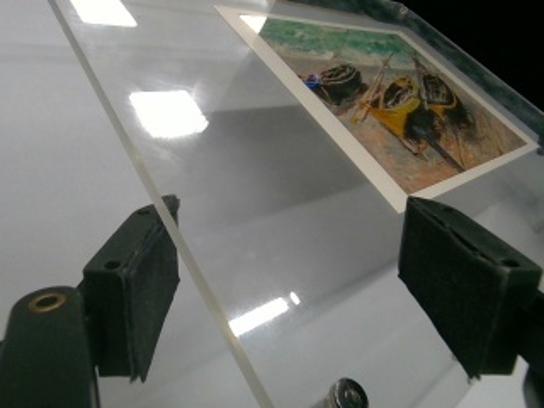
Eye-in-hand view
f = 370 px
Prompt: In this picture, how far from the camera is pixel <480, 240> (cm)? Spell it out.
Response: eight centimetres

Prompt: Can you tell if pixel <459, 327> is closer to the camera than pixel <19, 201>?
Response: yes

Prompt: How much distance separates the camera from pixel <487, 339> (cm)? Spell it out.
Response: eight centimetres

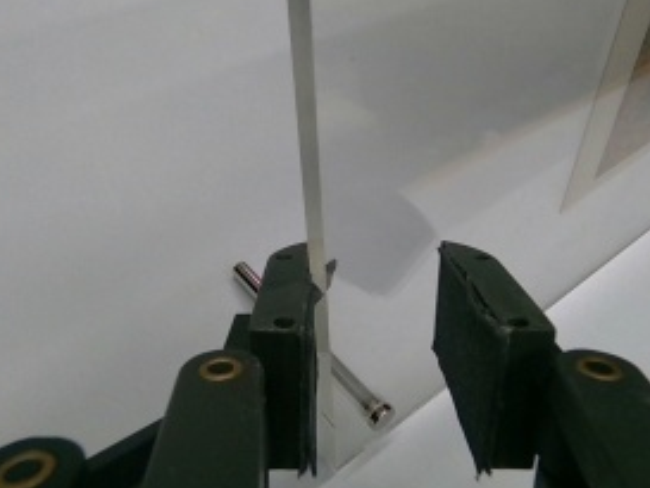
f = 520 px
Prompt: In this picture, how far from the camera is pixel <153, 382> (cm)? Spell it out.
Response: fourteen centimetres

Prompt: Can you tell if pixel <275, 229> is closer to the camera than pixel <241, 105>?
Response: yes

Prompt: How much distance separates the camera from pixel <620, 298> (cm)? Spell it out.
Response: eighteen centimetres

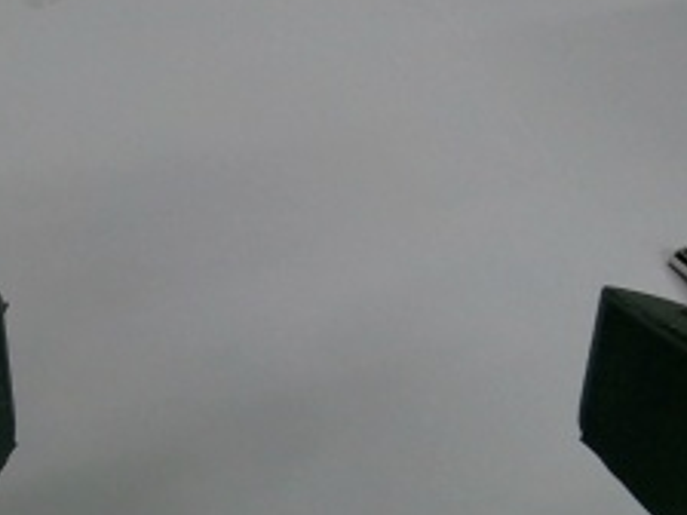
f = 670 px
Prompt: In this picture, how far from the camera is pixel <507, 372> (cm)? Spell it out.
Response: sixteen centimetres

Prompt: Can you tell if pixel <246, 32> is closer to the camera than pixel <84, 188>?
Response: no

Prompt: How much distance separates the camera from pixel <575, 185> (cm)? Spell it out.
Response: twenty centimetres

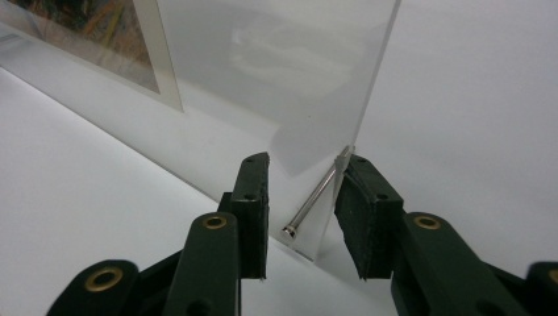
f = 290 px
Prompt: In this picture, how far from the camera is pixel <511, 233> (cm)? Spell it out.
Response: fourteen centimetres

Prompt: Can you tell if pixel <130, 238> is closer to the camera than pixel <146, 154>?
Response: yes

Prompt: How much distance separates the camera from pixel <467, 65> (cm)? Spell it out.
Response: twenty centimetres

